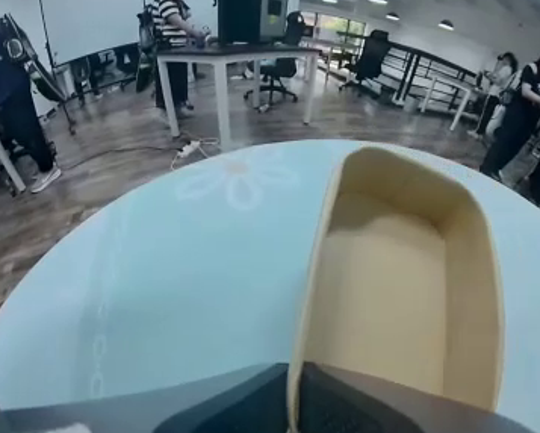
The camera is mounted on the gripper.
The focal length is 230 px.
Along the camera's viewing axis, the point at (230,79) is 3.7 m out.
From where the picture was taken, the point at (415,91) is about 3.2 m away.
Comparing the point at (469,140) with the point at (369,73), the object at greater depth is the point at (369,73).
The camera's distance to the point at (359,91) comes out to 3.6 m.
